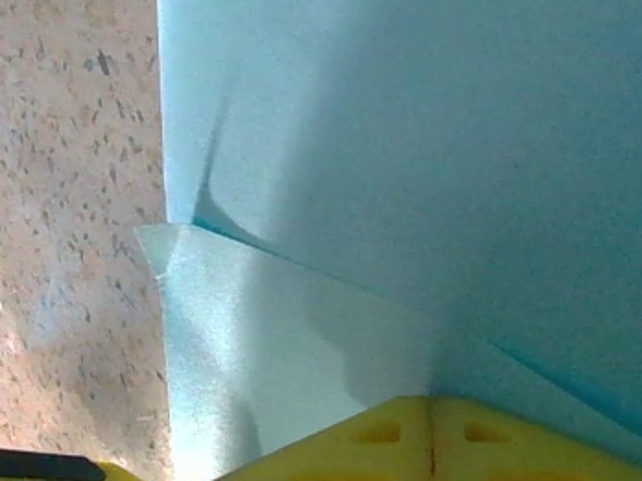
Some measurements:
**Question:** Please compare the spot at (414,72) and the spot at (261,129) and say which is nearer to the camera.
**Answer:** the spot at (414,72)

**Question:** Can you tell how far the spot at (462,148) is from the camera? Roughly is fine.
**Answer:** ~3 in

**Question:** Would you say the spot at (353,411) or the spot at (65,70) is farther from the camera?
**Answer:** the spot at (65,70)

